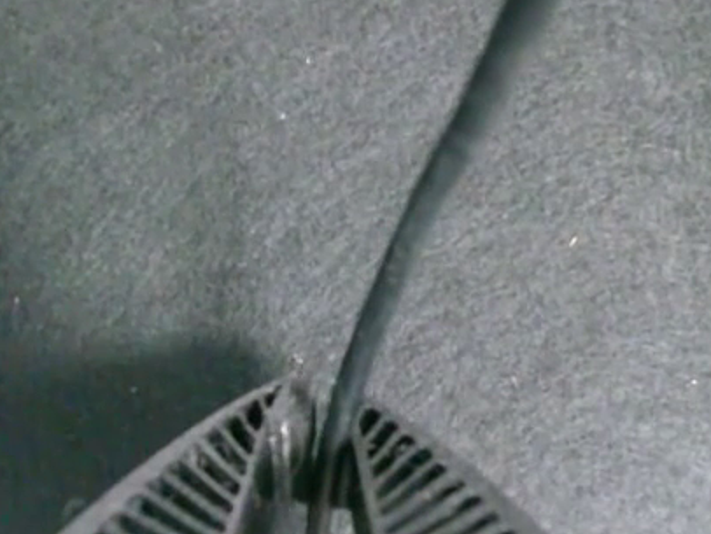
Looking through the camera, the point at <9, 438> is about 6.0 inches away.
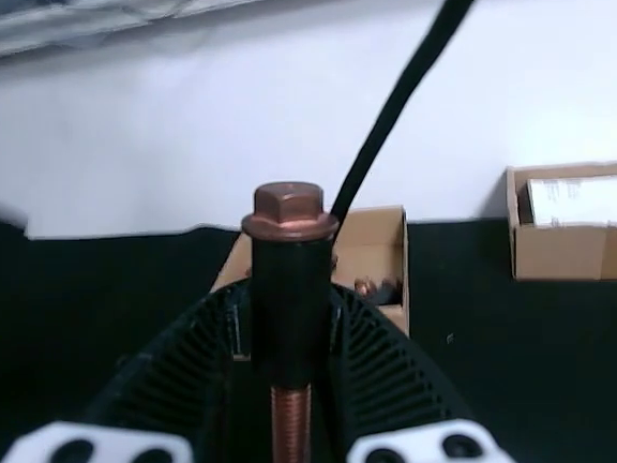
Looking through the camera, the point at <277, 284> is about 4.2 inches away.
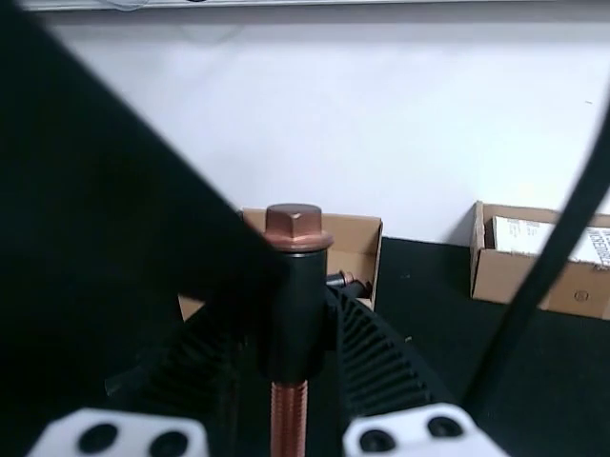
Looking through the camera, the point at <267, 368> is about 4.5 inches away.
